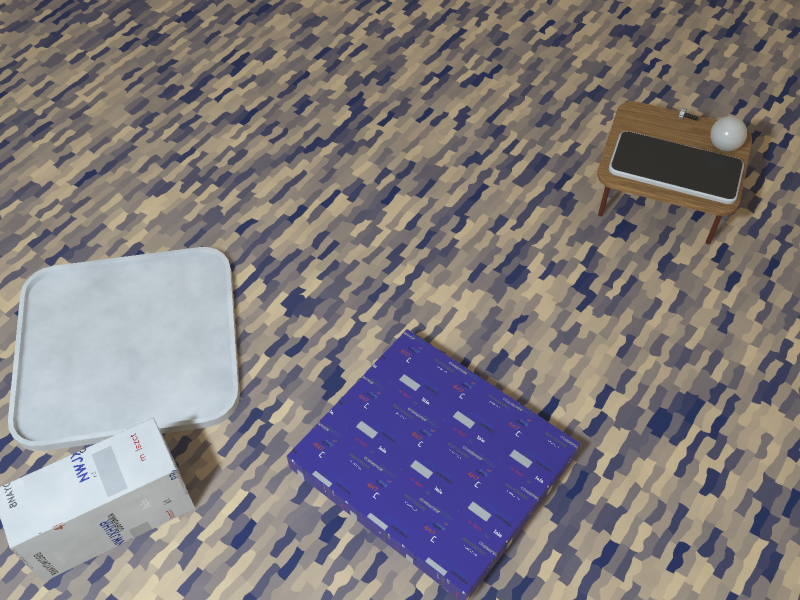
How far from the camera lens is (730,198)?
1.090 meters

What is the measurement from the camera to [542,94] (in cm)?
131.7

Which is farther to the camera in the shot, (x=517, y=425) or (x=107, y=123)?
(x=107, y=123)

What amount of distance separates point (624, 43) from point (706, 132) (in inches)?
11.02

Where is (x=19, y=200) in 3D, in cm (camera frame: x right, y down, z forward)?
(-50.1, -13.1, 121.0)

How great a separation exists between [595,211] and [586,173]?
0.219ft

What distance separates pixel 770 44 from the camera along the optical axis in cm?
137.6

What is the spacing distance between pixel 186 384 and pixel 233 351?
64 mm

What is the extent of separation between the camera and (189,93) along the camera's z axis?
132.5cm

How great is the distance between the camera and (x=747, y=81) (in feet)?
4.361

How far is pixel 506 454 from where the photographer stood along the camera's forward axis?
0.958 meters

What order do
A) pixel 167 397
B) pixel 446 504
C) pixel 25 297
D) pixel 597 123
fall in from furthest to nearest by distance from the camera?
pixel 597 123
pixel 25 297
pixel 167 397
pixel 446 504

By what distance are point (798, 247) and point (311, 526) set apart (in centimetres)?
69.3

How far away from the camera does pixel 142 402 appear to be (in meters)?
1.030

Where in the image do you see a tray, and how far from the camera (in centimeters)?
[124,348], 107.1 centimeters

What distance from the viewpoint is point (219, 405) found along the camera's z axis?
3.369ft

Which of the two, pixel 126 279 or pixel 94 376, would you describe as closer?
pixel 94 376

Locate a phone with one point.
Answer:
(677, 167)

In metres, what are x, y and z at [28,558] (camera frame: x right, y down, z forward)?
(-0.351, 0.244, 0.868)
